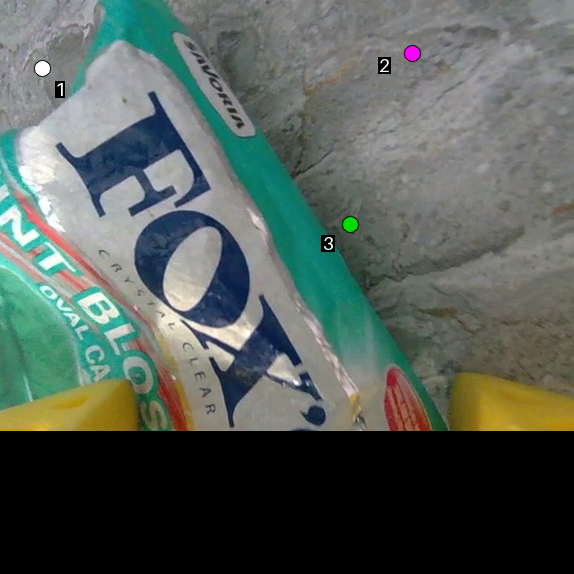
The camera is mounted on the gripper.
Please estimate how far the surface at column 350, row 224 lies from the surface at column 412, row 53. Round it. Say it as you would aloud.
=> Four centimetres
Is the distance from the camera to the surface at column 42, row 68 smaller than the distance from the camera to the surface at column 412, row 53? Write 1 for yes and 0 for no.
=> 0
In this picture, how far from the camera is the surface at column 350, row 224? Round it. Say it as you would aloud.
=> Ten centimetres
